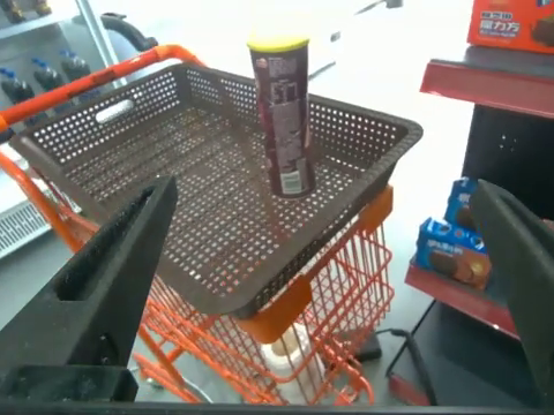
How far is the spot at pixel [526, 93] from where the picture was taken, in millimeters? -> Relative to the camera, the spot at pixel [526, 93] sits at a depth of 441 millimeters.
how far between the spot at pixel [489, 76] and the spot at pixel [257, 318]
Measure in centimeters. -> The Euclidean distance from the spot at pixel [489, 76] to the spot at pixel [257, 318] measures 40.1 centimeters.
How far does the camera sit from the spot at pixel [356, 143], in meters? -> The range from the camera to the spot at pixel [356, 143] is 0.534 meters.
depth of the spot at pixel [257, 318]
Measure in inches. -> The range from the camera to the spot at pixel [257, 318] is 14.9 inches.
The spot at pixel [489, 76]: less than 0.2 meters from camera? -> No
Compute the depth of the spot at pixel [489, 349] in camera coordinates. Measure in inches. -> The spot at pixel [489, 349] sits 42.7 inches from the camera.
